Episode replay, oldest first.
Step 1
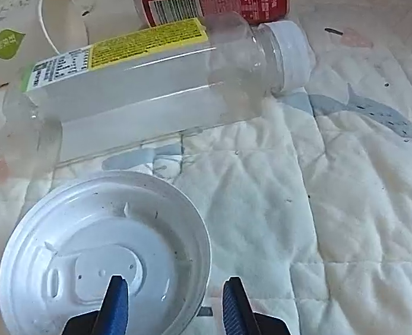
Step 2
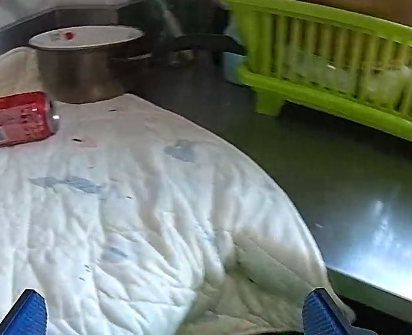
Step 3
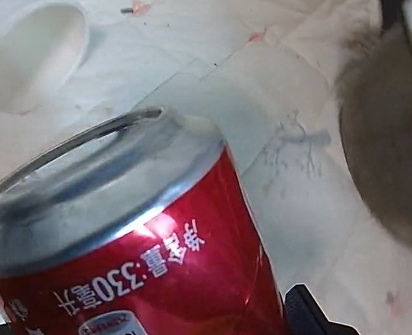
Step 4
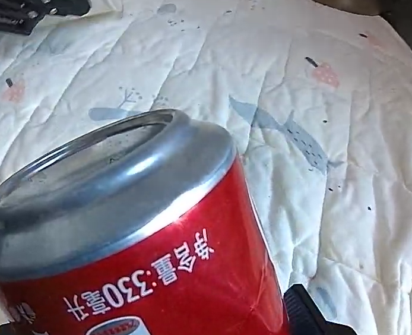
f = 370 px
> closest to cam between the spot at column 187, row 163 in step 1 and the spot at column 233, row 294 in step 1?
That would be the spot at column 233, row 294 in step 1.
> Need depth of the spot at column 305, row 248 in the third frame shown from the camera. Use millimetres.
Roughly 209 mm.
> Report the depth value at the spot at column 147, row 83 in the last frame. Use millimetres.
About 289 mm from the camera.
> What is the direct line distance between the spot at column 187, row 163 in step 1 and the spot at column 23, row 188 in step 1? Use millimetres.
Just about 101 mm.
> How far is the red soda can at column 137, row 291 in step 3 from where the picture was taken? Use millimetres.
I'd estimate 60 mm.
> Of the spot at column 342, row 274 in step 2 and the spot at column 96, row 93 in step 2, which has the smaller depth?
The spot at column 342, row 274 in step 2 is in front.
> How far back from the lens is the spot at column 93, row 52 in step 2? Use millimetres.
Somewhere near 497 mm.
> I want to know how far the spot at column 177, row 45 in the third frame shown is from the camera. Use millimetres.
251 mm from the camera.
